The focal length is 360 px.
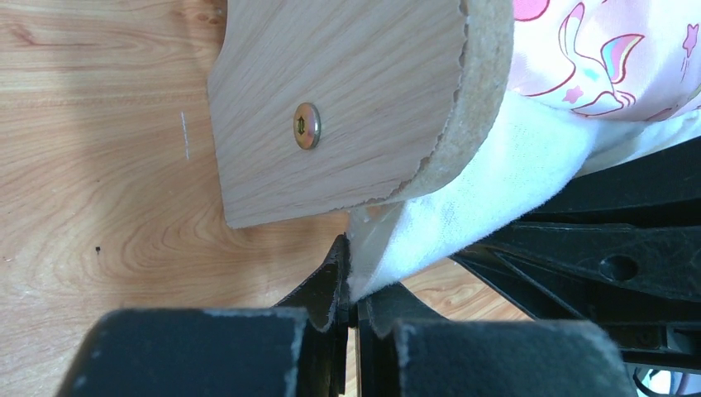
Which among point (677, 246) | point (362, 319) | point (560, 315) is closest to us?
point (362, 319)

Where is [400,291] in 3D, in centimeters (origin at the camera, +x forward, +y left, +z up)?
(9.0, -1.1, -2.2)

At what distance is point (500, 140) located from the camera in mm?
91

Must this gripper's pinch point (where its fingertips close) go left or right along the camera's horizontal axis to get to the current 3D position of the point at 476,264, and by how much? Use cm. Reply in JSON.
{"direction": "right", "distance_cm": 5.4}

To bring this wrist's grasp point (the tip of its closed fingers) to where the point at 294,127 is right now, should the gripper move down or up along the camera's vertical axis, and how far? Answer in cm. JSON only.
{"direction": "up", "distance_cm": 3.7}

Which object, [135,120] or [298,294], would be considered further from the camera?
[135,120]

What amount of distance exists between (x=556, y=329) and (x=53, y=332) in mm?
171

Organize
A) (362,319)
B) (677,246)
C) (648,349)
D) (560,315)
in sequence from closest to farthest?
(362,319), (677,246), (648,349), (560,315)

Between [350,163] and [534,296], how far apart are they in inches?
4.58

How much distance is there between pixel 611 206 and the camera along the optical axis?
0.379ft

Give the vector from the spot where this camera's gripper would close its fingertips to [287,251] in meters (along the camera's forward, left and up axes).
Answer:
(0.039, 0.035, -0.009)

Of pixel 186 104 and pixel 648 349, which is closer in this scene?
pixel 648 349

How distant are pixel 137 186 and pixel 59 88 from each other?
48mm

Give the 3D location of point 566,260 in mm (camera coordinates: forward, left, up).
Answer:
(118, -70, -20)

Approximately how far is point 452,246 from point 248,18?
10.0 cm

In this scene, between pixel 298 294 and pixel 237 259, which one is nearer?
pixel 298 294

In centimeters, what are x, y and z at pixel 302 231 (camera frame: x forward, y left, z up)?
(19.5, 2.9, -1.6)

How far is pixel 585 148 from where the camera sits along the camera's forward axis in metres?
0.106

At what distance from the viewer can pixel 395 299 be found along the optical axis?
0.273ft

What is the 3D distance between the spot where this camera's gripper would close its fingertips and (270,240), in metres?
0.056

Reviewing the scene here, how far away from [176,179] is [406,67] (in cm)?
13.7

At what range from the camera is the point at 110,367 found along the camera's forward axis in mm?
31

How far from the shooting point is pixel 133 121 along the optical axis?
15.6 centimetres

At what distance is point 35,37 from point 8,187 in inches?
2.38

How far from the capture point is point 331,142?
8.6 centimetres

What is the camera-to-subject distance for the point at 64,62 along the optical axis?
0.144 metres

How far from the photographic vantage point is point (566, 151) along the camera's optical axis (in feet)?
0.333
